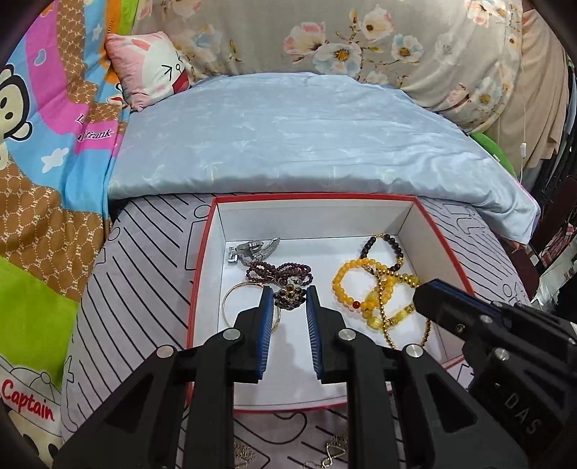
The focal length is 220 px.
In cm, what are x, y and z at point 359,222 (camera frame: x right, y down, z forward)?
(8.3, -1.4, 25.1)

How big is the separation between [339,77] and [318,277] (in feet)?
3.096

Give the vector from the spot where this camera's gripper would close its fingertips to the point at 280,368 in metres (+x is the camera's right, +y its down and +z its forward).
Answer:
(-0.007, 0.078, 0.032)

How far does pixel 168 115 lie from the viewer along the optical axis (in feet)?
1.520

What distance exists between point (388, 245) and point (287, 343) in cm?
17.2

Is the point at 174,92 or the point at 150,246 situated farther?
the point at 174,92

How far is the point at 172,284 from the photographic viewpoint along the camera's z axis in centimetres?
20.7

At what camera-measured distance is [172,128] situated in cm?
39.5

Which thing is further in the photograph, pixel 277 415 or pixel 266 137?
pixel 266 137

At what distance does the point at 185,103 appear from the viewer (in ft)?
1.761

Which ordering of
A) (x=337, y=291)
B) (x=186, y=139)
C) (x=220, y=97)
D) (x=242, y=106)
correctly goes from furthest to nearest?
(x=220, y=97)
(x=242, y=106)
(x=186, y=139)
(x=337, y=291)

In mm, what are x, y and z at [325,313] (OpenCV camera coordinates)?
(17, 35, 94)

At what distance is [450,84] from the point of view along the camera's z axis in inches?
26.86

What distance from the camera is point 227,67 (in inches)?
29.80

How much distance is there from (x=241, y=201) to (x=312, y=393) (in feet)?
0.617

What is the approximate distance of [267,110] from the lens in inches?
18.87

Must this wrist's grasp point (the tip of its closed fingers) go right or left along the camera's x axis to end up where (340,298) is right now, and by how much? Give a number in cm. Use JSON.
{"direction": "right", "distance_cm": 5.1}

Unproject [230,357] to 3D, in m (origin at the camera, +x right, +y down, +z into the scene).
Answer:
(-0.021, 0.045, 0.070)

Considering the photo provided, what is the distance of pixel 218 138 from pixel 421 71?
1053 mm

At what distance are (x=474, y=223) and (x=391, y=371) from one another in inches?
15.91

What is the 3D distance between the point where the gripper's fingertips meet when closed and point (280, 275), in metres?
0.087

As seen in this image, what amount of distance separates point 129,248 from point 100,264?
51 millimetres

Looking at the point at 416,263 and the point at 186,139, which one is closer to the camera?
the point at 416,263

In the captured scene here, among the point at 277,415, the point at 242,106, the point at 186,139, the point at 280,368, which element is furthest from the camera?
the point at 242,106

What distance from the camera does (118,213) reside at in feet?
0.945

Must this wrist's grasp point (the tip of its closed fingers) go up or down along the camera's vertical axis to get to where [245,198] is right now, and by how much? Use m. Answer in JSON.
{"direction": "up", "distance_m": 0.071}

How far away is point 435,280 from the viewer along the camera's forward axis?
4.30 inches
